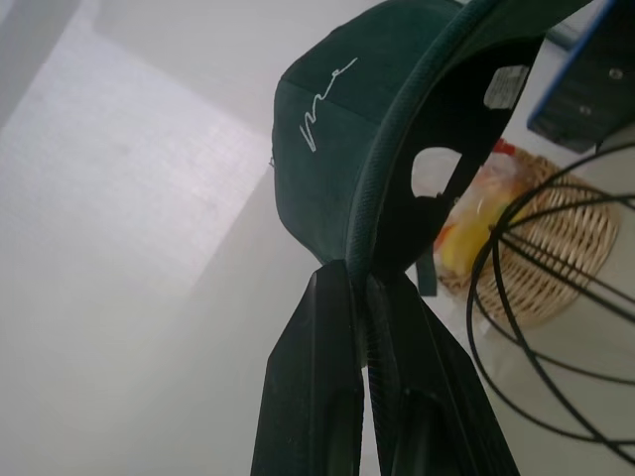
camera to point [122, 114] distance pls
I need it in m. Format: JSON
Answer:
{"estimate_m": 0.593}
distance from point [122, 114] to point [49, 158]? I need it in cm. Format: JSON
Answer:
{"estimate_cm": 13.1}
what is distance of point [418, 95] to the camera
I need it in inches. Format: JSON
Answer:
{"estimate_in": 3.3}
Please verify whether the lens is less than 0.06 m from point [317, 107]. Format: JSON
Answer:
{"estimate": false}
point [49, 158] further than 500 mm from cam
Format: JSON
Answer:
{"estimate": true}
